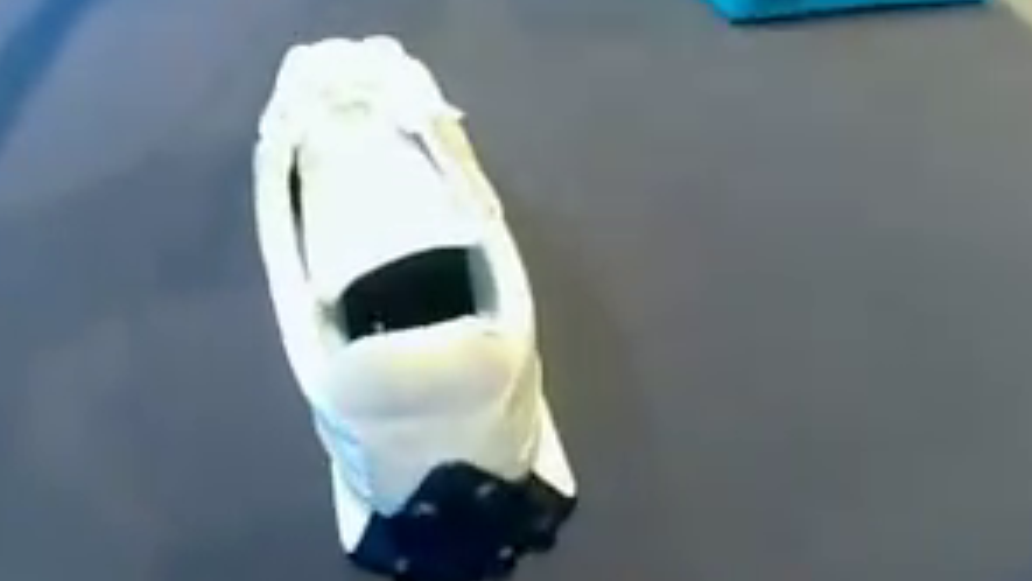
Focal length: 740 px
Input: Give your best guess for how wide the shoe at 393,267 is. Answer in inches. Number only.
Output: 3.3
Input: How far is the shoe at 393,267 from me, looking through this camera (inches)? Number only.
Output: 10.3
